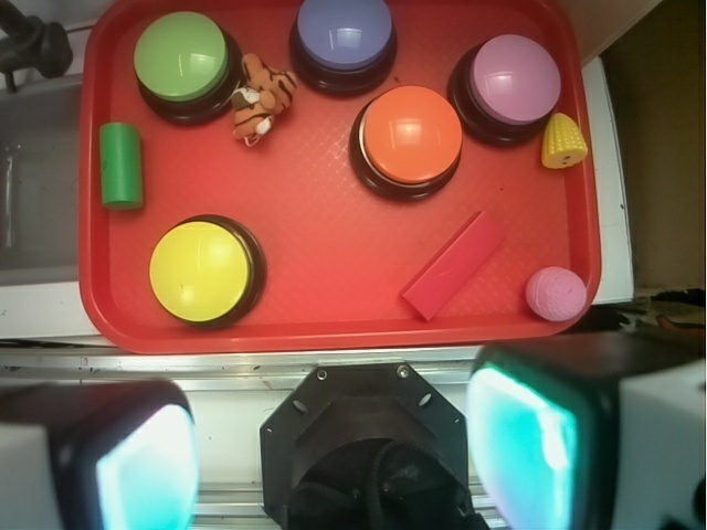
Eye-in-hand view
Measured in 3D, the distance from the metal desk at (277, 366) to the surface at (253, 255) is 87 millimetres.
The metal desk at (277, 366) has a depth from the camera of 280 millimetres.
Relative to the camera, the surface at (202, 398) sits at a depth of 281 millimetres.
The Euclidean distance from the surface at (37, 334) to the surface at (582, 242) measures 449 millimetres.
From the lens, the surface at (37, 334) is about 280 millimetres away.
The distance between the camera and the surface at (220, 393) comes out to 282 millimetres.
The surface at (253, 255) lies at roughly 265 millimetres from the camera.
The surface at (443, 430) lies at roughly 261 millimetres from the camera.
